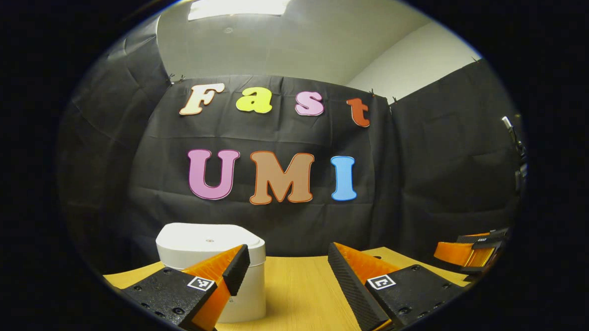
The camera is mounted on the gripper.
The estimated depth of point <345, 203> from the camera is 81.9 centimeters.
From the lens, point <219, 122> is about 80.5 centimeters away.
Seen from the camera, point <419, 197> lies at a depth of 69.1 centimeters.
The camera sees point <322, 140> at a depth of 87.8 centimeters.
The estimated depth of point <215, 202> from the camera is 70.6 centimeters.
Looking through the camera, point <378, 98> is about 100.5 centimeters away.
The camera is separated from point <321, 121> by 90.5 centimeters.
